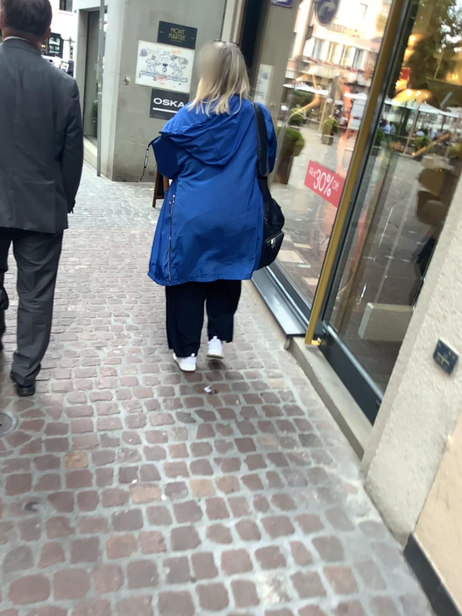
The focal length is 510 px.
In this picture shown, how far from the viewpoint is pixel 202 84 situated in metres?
2.19

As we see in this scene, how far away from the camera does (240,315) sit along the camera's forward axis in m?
3.58

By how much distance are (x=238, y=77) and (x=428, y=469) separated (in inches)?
66.4

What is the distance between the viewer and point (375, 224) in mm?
2791

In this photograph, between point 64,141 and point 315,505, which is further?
point 64,141

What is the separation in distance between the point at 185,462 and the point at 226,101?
4.99ft

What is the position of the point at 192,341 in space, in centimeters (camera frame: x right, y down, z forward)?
(-20, 22, 277)

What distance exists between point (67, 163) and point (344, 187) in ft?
4.52

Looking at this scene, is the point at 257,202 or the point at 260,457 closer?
the point at 260,457

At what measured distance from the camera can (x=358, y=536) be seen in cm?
180

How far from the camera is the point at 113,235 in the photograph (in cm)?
485

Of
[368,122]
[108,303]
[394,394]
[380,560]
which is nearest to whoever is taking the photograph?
[380,560]

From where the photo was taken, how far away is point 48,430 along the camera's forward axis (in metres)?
2.14

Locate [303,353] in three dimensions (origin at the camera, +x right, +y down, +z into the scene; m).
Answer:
(0.43, 0.31, 2.98)

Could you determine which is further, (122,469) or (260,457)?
(260,457)

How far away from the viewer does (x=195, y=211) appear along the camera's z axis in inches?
89.6

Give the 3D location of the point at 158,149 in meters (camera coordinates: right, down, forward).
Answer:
(-0.33, -0.70, 2.34)

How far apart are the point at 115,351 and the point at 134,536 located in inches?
52.2

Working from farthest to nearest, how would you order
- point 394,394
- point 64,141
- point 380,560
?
point 64,141, point 394,394, point 380,560

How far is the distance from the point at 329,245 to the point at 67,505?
186 centimetres

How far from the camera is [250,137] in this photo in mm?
2242

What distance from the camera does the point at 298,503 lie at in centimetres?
191

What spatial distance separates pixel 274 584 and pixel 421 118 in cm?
285
